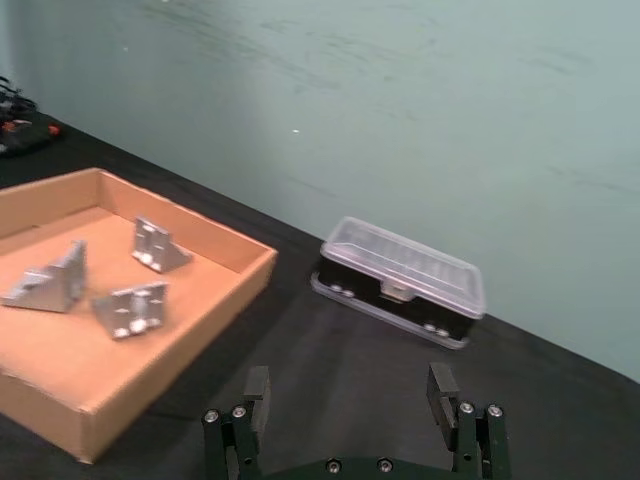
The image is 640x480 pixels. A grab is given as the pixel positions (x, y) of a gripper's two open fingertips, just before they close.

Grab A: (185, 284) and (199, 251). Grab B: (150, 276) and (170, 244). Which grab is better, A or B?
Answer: B

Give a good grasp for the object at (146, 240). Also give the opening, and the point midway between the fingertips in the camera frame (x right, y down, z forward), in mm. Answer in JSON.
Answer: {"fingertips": [[103, 242], [206, 268]], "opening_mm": 88, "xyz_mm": [-139, 13, 334]}

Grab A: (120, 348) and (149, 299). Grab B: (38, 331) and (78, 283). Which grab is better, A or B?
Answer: A

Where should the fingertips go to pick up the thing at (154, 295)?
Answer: [[93, 330], [176, 316]]

